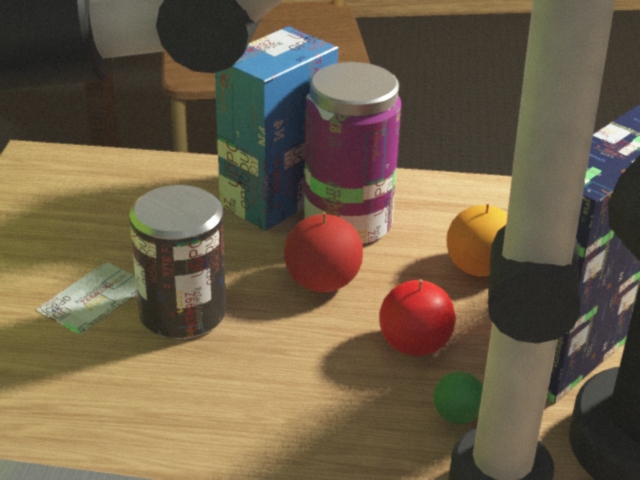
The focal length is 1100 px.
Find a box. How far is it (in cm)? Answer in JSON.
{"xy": [267, 125], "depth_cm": 98.1}
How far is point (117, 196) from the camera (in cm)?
108.9
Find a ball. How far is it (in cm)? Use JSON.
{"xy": [458, 397], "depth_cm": 82.0}
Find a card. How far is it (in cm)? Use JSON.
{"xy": [91, 298], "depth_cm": 95.7}
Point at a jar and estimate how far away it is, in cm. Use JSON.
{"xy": [352, 146], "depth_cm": 96.1}
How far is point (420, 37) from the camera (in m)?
3.511
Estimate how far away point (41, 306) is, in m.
0.947
